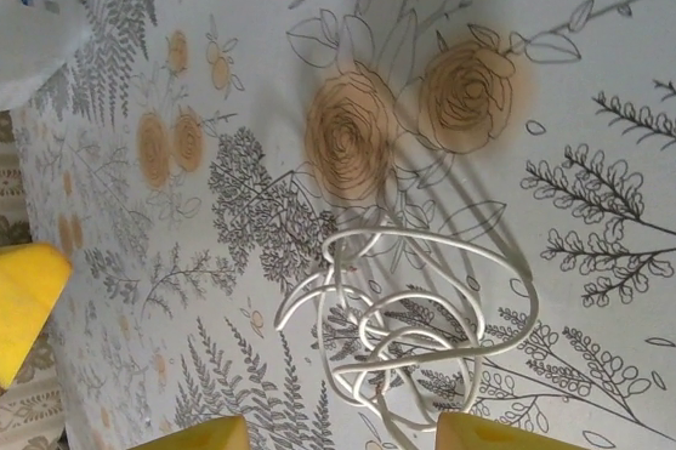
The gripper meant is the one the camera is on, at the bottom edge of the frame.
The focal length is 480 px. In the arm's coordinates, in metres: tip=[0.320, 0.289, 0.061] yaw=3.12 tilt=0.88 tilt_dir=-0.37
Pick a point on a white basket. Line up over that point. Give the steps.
White basket: pixel (13, 18)
Where the gripper would land: (477, 370)
Error right in the image ≈ -0.253 m
Error up in the image ≈ 0.138 m
Image right, in the arm's axes = (cos(yaw), sin(yaw)) = (cos(3.12), sin(3.12)) = (-1.000, 0.022)
Image up, in the arm's axes = (-sin(yaw), cos(yaw)) = (-0.022, -1.000)
Move = error right × image right + error up × image up = -0.253 × (-1.000, 0.022) + 0.138 × (-0.022, -1.000) = (0.250, -0.144) m
Goal = tip + move = (0.320, 0.289) + (0.250, -0.144) = (0.570, 0.145) m
Distance to move = √(0.250² + (-0.144)²) = 0.289 m
Already lined up (within 0.02 m)? 0.289 ≥ 0.02, so no
